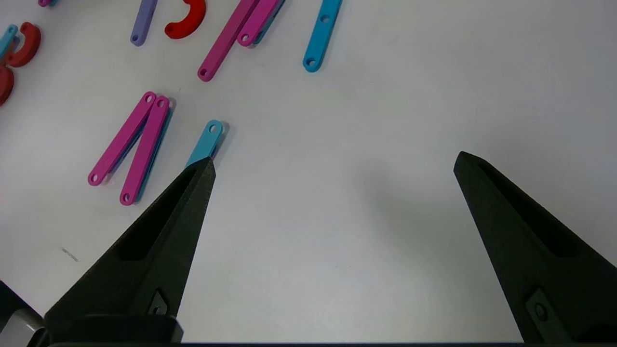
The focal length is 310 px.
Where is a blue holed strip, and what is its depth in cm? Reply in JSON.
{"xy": [326, 16], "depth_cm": 32.6}
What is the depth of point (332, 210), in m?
0.285
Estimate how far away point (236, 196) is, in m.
0.316
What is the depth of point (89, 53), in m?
0.431
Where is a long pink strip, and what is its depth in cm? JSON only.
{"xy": [123, 140], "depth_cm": 36.3}
